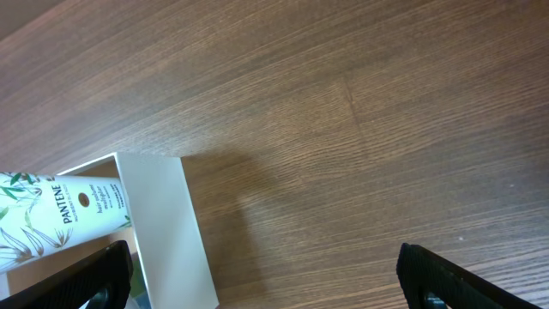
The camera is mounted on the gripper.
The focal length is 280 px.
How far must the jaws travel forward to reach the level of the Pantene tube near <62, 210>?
About 97mm, forward only.
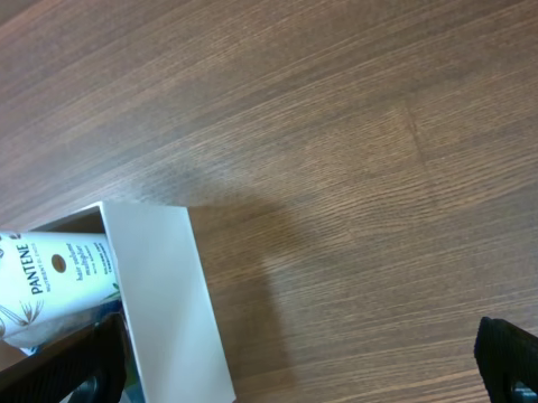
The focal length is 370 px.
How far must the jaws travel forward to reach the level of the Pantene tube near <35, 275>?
About 95mm, forward only.
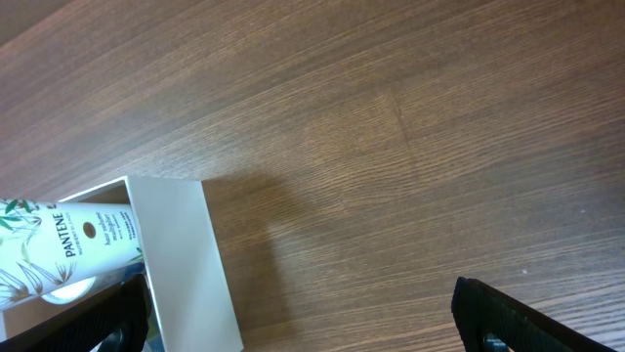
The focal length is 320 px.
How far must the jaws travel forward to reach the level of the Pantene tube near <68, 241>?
About 95mm, forward only.
